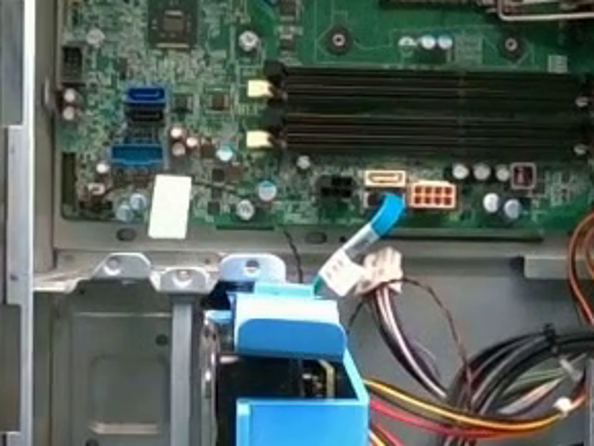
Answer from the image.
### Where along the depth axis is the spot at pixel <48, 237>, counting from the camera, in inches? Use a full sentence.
The spot at pixel <48, 237> appears at a camera distance of 13 in.

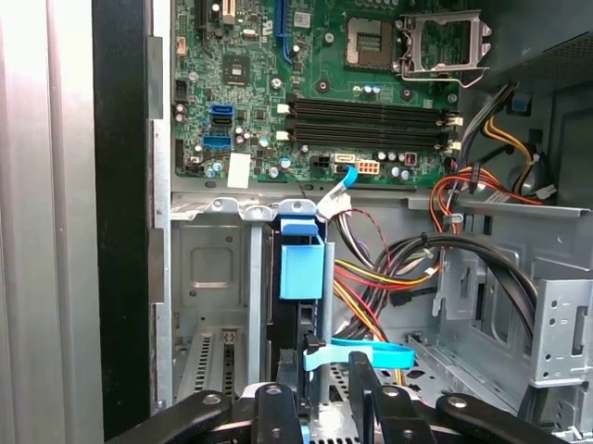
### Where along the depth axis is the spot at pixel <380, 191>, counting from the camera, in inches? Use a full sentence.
The spot at pixel <380, 191> appears at a camera distance of 13 in.

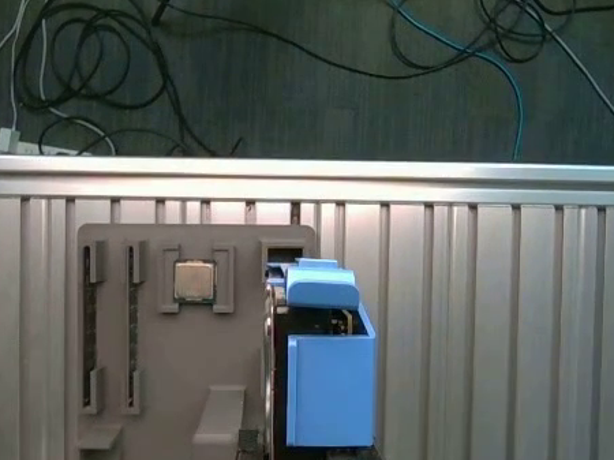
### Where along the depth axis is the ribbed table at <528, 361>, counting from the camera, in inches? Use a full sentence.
The ribbed table at <528, 361> appears at a camera distance of 19 in.

